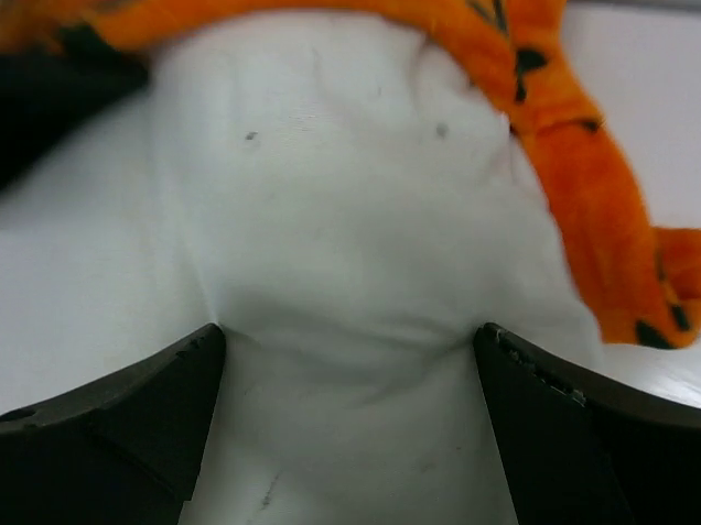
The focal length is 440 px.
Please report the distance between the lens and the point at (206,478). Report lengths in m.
0.139 m
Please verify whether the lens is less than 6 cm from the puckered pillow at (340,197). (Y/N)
N
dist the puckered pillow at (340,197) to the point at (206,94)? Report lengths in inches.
2.4 in
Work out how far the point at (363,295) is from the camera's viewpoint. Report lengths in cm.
13.7 cm
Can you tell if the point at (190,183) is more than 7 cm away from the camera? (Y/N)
Y
